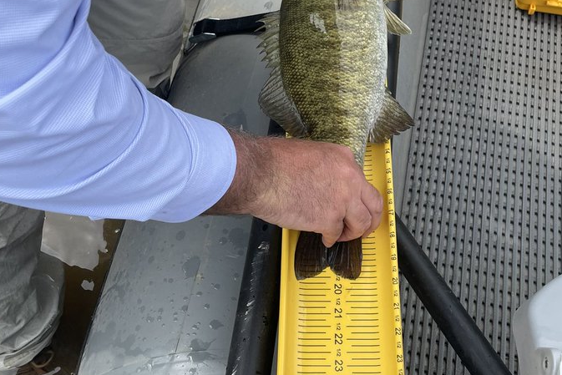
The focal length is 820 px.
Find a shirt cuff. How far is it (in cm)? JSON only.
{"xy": [202, 170], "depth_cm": 81.4}
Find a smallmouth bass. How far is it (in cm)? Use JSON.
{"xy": [332, 67], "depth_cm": 108.7}
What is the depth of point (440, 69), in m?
1.542
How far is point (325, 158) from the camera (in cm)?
93.2
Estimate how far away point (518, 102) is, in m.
1.506
